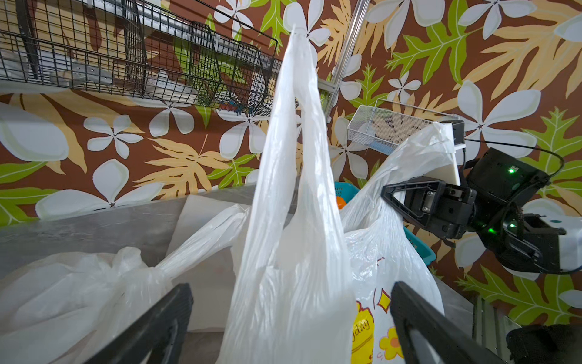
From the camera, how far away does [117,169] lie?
473 millimetres

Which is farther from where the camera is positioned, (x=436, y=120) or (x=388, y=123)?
(x=388, y=123)

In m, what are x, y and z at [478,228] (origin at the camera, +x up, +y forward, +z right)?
(-0.070, 0.312, 0.290)

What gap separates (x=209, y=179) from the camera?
66.0 centimetres

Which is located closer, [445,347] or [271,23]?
[445,347]

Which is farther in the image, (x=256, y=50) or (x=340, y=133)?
(x=340, y=133)

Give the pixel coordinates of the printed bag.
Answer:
(293, 188)

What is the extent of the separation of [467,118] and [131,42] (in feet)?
2.739

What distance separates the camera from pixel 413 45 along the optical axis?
66.1cm

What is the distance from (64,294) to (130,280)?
5.3 cm

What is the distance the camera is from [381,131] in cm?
75.7

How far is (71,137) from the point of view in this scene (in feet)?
1.298

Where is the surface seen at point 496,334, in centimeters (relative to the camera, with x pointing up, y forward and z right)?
(-36.1, 50.8, 51.7)

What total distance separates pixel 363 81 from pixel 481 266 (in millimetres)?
686

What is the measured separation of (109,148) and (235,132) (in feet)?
1.012

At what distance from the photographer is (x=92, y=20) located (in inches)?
13.35

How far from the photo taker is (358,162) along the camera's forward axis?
0.831m

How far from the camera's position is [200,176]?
0.634 metres
